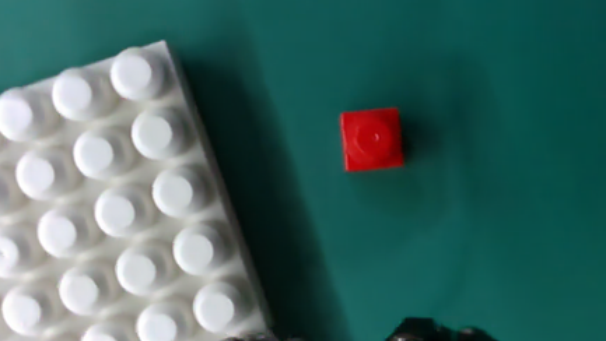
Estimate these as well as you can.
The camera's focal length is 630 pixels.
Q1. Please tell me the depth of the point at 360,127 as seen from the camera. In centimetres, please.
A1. 31.5cm.

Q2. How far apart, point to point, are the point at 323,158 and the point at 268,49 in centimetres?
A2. 7.1cm.

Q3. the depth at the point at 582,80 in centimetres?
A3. 35.6cm.

